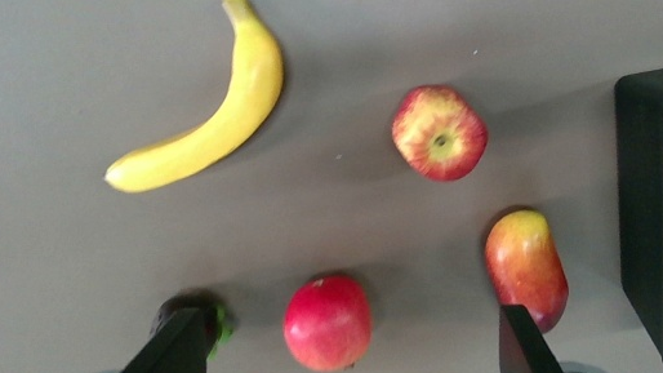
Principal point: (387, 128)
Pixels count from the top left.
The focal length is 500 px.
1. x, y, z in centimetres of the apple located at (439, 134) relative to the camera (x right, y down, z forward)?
[3.8, 0.5, 36.7]
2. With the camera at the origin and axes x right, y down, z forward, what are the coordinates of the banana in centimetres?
[-18.8, 3.1, 39.8]
